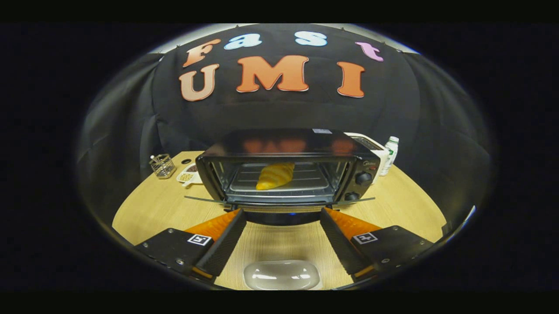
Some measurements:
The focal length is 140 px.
lens-to-white divided dish seen at (189, 175) distance: 0.498 meters
est. distance the point at (194, 130) to the toaster oven seen at (288, 170): 0.795 meters
the toaster oven seen at (288, 170) z distance from camera: 0.375 meters
3D distance between the point at (258, 184) and the point at (213, 81): 0.743 meters
